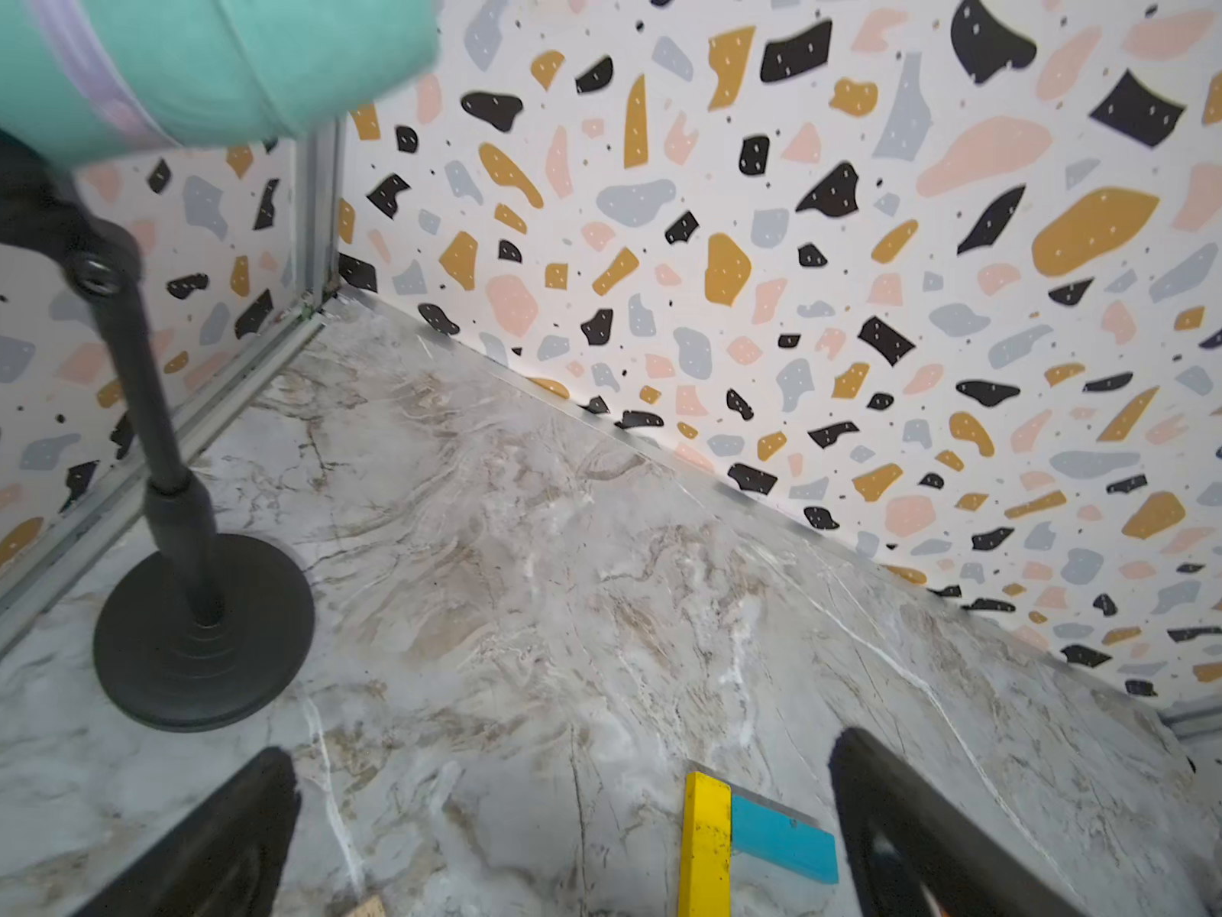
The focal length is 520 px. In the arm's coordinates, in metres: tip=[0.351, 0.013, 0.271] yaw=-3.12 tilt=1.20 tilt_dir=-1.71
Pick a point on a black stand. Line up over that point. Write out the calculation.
Black stand: at (152, 413)
Going straight down, the gripper lands at: (370, 881)
Gap right in the picture ≈ -0.121 m
Gap up in the picture ≈ 0.111 m
Picture right, in the arm's axes = (cos(yaw), sin(yaw)) = (cos(-3.12), sin(-3.12)) = (-1.000, -0.022)
Picture up, in the arm's axes = (-sin(yaw), cos(yaw)) = (0.022, -1.000)
Move = gap right × picture right + gap up × picture up = -0.121 × (-1.000, -0.022) + 0.111 × (0.022, -1.000) = (0.123, -0.108) m
Goal = tip + move = (0.351, 0.013) + (0.123, -0.108) = (0.474, -0.095) m
Distance to move = √(0.123² + (-0.108)²) = 0.164 m
Lined up to begin with (within 0.02 m)? 0.164 ≥ 0.02, so no
